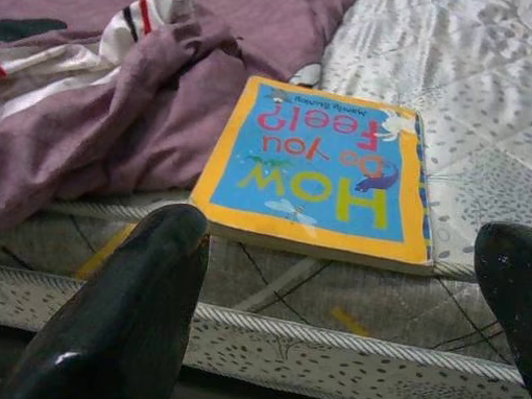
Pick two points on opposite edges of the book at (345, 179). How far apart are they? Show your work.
True span ≈ 16.4 cm
Endpoints: (213, 151), (425, 196)
Span in the image = √((425 - 213)² + (196 - 151)²) = 217 px
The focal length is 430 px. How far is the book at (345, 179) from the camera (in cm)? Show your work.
Distance from the camera = focal length · true span / span in the image = 430 · 16.4 / 217 = 32.5 cm
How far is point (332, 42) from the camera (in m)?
0.528
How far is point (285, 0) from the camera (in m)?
0.519
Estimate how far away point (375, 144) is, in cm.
35.9
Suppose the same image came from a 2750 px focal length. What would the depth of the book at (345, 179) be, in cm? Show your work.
Distance from the camera = focal length · true span / span in the image = 2750 · 16.4 / 217 = 207.8 cm
